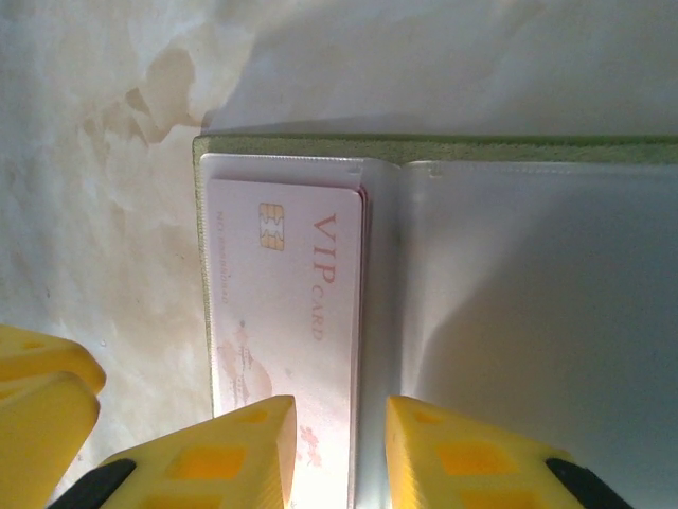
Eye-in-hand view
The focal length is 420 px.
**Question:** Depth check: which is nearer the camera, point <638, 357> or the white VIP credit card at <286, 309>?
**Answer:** Point <638, 357> is the nearer one.

